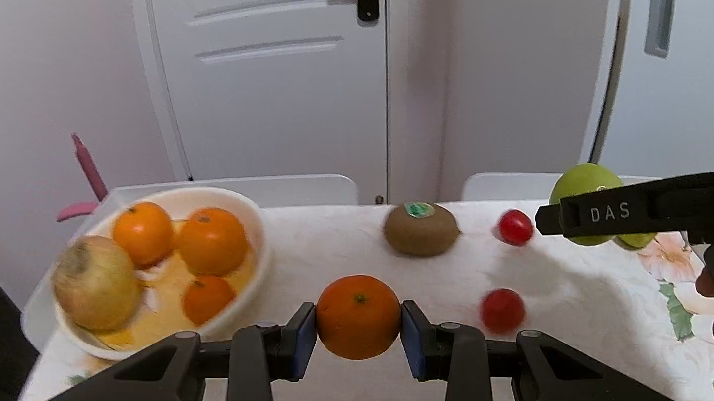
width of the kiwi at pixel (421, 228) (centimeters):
4.4
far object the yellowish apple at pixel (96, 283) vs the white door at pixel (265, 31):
white door
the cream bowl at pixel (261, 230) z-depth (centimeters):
28.4
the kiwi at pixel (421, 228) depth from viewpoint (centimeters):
28.5
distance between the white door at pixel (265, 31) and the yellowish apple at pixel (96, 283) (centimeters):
101.1
